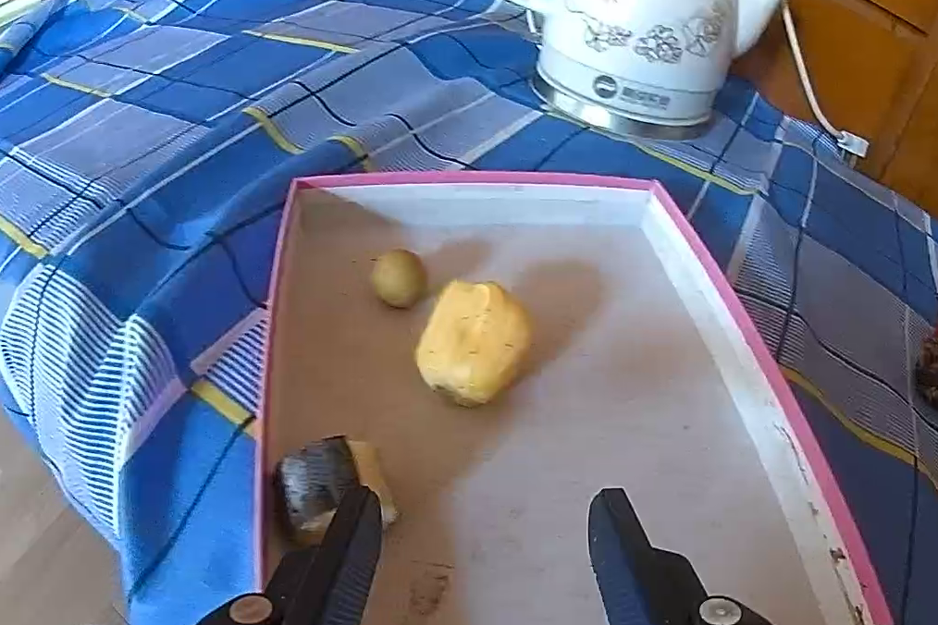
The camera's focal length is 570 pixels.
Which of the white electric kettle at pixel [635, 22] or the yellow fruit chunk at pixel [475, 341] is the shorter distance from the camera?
The yellow fruit chunk.

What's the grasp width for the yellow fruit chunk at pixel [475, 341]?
Approximately 0.04 metres.

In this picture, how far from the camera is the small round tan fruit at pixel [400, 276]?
Approximately 0.23 metres.

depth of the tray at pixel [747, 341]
Approximately 0.22 metres.

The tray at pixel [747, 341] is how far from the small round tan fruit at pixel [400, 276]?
Approximately 0.15 metres.

